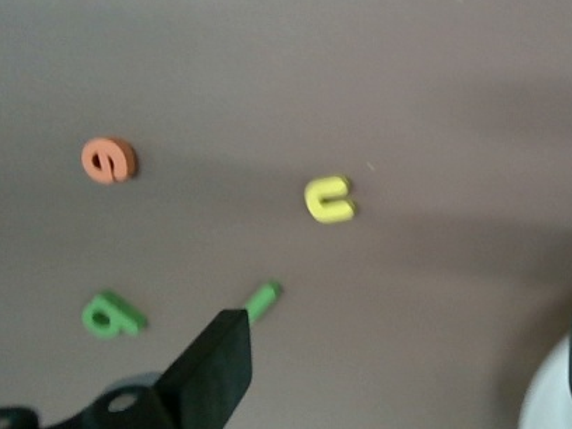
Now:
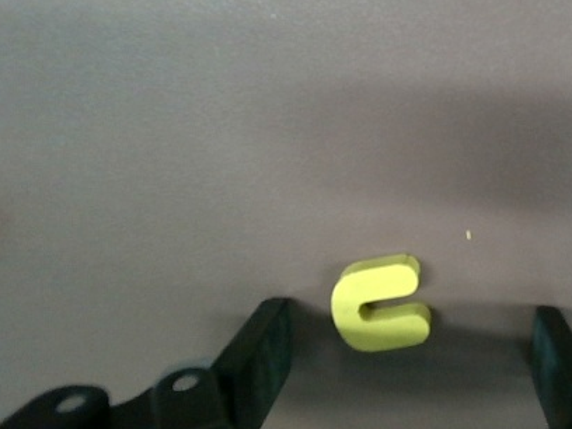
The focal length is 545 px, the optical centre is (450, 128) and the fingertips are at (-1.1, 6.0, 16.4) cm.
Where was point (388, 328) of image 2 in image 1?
[334, 211]
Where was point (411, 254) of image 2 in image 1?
[344, 175]
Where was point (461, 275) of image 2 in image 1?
[369, 187]
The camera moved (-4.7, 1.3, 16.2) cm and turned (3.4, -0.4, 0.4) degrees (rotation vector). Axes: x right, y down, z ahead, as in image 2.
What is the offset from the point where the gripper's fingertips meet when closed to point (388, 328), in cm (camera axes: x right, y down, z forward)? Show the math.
Same point in image 1: (334, 211)
Lens distortion: small
With the camera's turn undone = (334, 211) rotated by (-3.4, 0.4, -0.4) degrees = (337, 245)
Shift in y = 245 − 328 = -83 px
Pixels from centre = 245 − 128 = 117 px
Depth = (focal length × move down − pixels from centre × move ahead) / shift = (545 × 1.3 − 117 × 16.2) / (-83) = (708.5 − 1895.4) / (-83) = -1186.9 / (-83) = 14.3 cm
Right of the camera = (x − centre x) × depth / focal length = (388 − 450) × 14.3 / 545 = -1.6 cm
Down from the camera = (y − centre y) × depth / focal length = (328 − 128) × 14.3 / 545 = 5.2 cm
Offset = (right, down, depth) − fingertips = (-1.6, 5.2, 14.3) − (-1.1, 6.0, 16.4) = (-0.5, -0.8, -2.1) cm
Between the fingers? yes
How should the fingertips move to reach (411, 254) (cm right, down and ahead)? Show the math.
Same point in image 1: (344, 175)
Lens distortion: small
With the camera's turn undone = (344, 175) rotated by (-3.4, 0.4, -0.4) degrees = (348, 208)
Shift in x = 348 − 411 = -63 px
Pixels from centre = 348 − 450 = -102 px
Depth = (focal length × move right − pixels from centre × move ahead) / shift = (545 × (-4.7) − (-102) × 16.2) / (-63) = (-2561.5 − (-1652.4)) / (-63) = -909.1 / (-63) = 14.4 cm
Right of the camera = (x − centre x) × depth / focal length = (411 − 450) × 14.4 / 545 = -1.0 cm
Down from the camera = (y − centre y) × depth / focal length = (254 − 128) × 14.4 / 545 = 3.3 cm
Offset = (right, down, depth) − fingertips = (-1.0, 3.3, 14.4) − (-1.1, 6.0, 16.4) = (0.1, -2.7, -2.0) cm
Between the fingers? no
